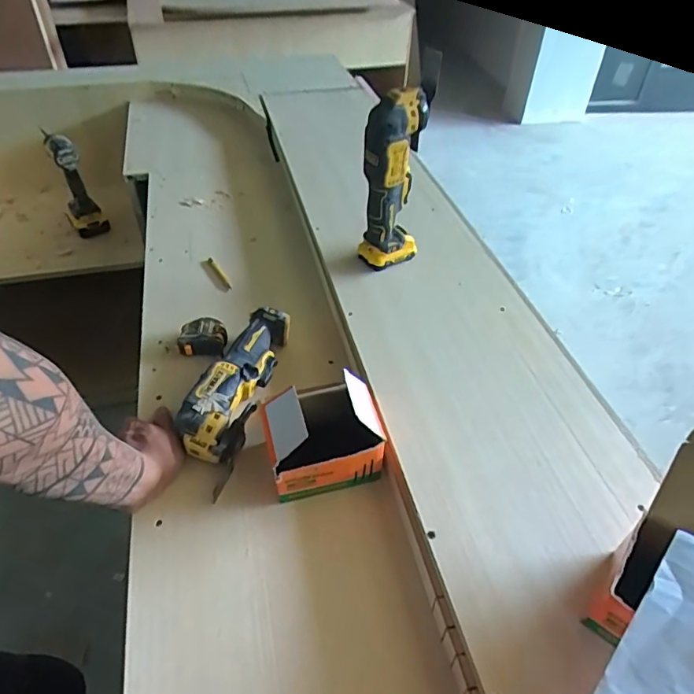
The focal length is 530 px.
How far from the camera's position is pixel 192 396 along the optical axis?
65.5 centimetres

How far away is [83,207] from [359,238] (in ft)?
2.648

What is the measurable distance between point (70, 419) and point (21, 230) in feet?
3.955

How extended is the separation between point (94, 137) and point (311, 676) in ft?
4.538

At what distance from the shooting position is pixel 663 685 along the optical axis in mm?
389

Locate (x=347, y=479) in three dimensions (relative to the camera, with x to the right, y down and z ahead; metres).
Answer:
(0.000, 0.156, 0.619)

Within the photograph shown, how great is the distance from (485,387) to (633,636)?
1.051 ft

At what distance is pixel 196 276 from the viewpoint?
91.9 cm

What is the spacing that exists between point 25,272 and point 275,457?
44.74 inches

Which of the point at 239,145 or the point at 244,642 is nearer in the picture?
the point at 244,642

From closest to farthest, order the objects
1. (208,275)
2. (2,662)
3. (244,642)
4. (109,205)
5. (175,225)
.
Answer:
(244,642) < (2,662) < (208,275) < (175,225) < (109,205)

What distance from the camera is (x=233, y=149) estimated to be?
1254 mm

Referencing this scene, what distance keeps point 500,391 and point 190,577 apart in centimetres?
42.1

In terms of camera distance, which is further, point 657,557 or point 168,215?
point 168,215

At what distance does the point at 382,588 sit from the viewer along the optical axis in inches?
22.31

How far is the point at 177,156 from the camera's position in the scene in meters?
1.245

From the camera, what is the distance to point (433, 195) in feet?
3.223

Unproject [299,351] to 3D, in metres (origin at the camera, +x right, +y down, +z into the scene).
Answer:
(-0.074, 0.007, 0.817)

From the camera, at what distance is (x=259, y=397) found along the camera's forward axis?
0.727 meters

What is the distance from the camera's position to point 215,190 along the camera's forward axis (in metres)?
1.093

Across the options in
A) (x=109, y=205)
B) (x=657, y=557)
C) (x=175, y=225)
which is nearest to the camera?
(x=657, y=557)

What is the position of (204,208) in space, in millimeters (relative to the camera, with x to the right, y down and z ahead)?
(-290, -284, 1074)

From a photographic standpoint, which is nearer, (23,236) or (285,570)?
(285,570)
